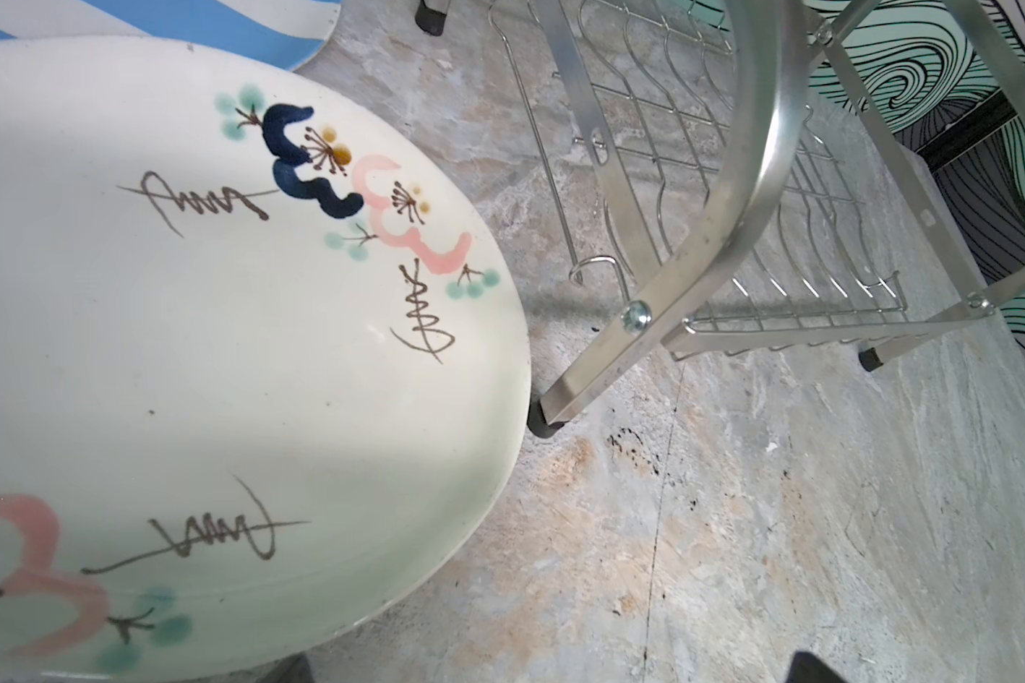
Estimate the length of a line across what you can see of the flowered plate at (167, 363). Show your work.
True size: about 19.5 cm
Edge pixels: (198, 45), (198, 677)
Size in the image = 677 - 45 = 632 px
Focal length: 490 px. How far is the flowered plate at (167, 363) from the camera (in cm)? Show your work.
Distance from the camera = focal length * true size / size in the image = 490 * 19.5 / 632 = 15.1 cm
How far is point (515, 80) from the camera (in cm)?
30.1
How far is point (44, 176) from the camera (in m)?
0.149
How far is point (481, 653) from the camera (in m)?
0.170
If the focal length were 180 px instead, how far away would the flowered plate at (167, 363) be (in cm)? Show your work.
Distance from the camera = focal length * true size / size in the image = 180 * 19.5 / 632 = 5.6 cm
